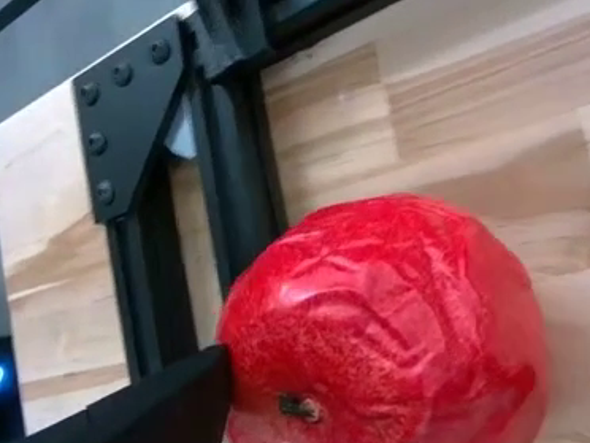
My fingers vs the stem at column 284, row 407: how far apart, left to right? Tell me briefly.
It's 28 mm left.
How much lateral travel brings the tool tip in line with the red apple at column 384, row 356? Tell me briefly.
Close to 8 mm left.
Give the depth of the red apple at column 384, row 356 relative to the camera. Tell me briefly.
Close to 93 mm.
